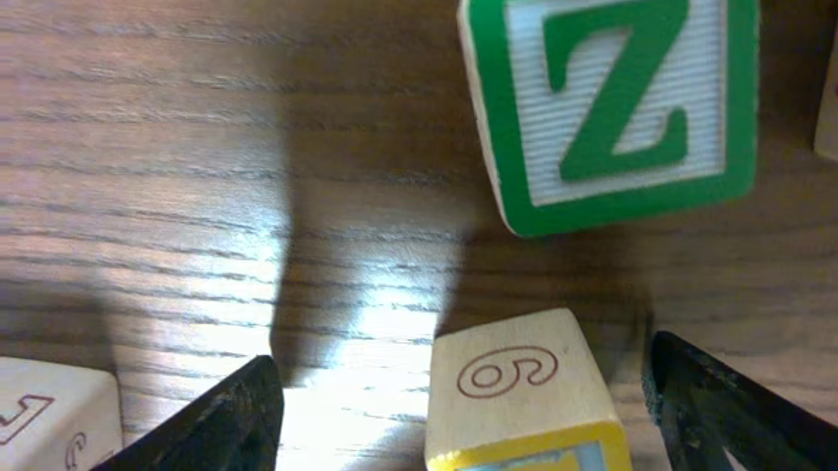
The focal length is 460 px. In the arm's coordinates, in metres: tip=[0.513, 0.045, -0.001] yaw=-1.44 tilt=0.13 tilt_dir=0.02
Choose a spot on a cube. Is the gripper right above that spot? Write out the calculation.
Cube: at (520, 405)
Where the gripper would land: (447, 369)
Error right in the image ≈ 0.012 m
Error up in the image ≈ 0.012 m (as if seen from straight overhead; perspective puts the point's pixel below the landing spot)
Image right, in the arm's axes = (cos(yaw), sin(yaw)) = (cos(-1.44), sin(-1.44)) = (0.130, -0.991)
Image up, in the arm's axes = (-sin(yaw), cos(yaw)) = (0.991, 0.130)
Move = error right * image right + error up * image up = 0.012 * (0.130, -0.991) + 0.012 * (0.991, 0.130) = (0.013, -0.010) m
Goal = tip + move = (0.513, 0.045) + (0.013, -0.010) = (0.526, 0.035) m
Length of the move = sqrt(0.013^2 + (-0.010)^2) = 0.016 m
Lined up (within 0.02 m)? 0.016 < 0.02, so yes
